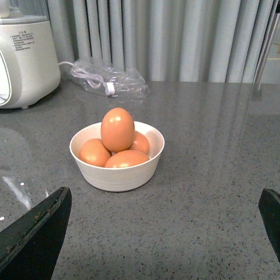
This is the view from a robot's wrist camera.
<question>Is the smooth orange-brown egg at (118, 130) nearer the camera than the surface at (34, 153), or is it the reverse?</question>
<answer>The smooth orange-brown egg at (118, 130)</answer>
<question>How far is the round white bowl at (116, 178) to the smooth orange-brown egg at (118, 130), in inches? No need to be exact.</question>
<answer>Around 2 inches</answer>
<question>Where along the depth axis is the round white bowl at (116, 178), counting from the camera, in inches? No need to be exact.</question>
<answer>Around 10 inches</answer>
<question>Pick the farther one: the surface at (228, 192) or the surface at (175, 252).</question>
<answer>The surface at (228, 192)</answer>
<question>The surface at (14, 178) to the surface at (34, 153), how far, in inches? No need to be exact.</question>
<answer>Around 2 inches</answer>
<question>Can you tell me whether the surface at (14, 178) or the surface at (152, 114) is closer to the camera?</question>
<answer>The surface at (14, 178)</answer>
<question>The surface at (186, 27) and the surface at (90, 174): which one is nearer to the camera?</question>
<answer>The surface at (90, 174)</answer>
<question>What's the straight distance from the surface at (228, 192) over to the surface at (186, 27), in inches? No need to be exact.</question>
<answer>Around 21 inches</answer>
